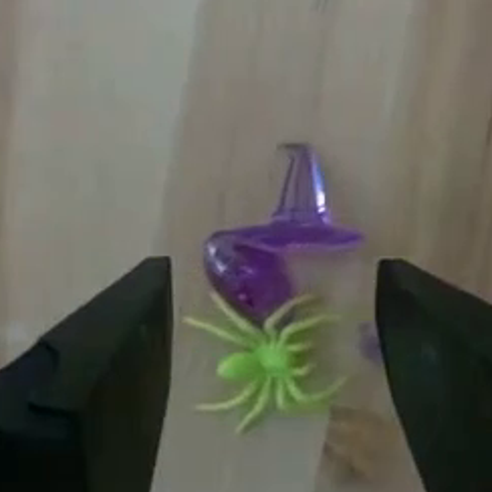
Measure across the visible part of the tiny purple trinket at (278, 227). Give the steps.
Actual size ≈ 3.1 cm
Edge pixels: (210, 282), (324, 191)
Size in the image = √((324 - 210)² + (282 - 191)²) = 146 px
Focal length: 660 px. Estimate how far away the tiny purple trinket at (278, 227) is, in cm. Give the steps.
Distance = focal length · actual size / size in the image = 660 · 3.1 / 146 = 14.0 cm
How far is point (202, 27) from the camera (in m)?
0.138
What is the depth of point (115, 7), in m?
0.140
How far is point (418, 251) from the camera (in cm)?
13.6
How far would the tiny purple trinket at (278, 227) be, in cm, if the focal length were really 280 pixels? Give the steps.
Distance = focal length · actual size / size in the image = 280 · 3.1 / 146 = 5.9 cm
